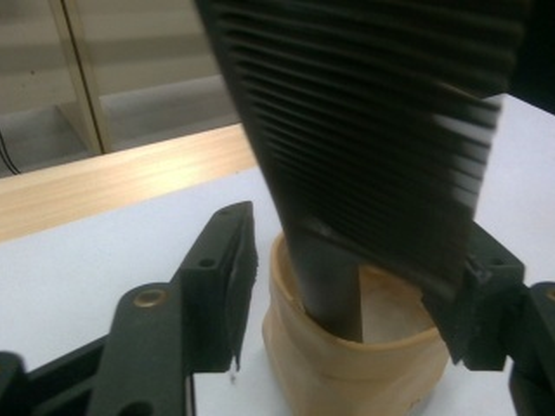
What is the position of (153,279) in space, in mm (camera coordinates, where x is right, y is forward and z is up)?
(-70, 216, -41)

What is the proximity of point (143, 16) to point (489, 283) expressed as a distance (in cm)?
137.9

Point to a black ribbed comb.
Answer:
(373, 130)

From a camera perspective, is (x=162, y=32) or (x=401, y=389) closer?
(x=401, y=389)

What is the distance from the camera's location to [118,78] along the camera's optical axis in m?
1.276

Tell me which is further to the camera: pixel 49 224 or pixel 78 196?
pixel 78 196

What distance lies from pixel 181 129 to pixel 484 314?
1582 mm

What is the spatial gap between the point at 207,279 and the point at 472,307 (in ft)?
0.169

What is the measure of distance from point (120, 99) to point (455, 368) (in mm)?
1748

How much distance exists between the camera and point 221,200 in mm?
272

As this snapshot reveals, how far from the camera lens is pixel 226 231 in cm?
8.9

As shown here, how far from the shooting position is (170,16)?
1.255 meters

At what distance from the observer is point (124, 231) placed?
24.3 centimetres

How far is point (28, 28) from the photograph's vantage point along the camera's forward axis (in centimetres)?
105.1

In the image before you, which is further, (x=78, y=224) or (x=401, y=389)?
(x=78, y=224)

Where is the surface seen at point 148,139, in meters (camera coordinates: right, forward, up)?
(-0.493, 1.472, 0.263)

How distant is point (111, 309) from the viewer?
0.200 m

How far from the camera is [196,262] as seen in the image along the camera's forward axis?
0.077m
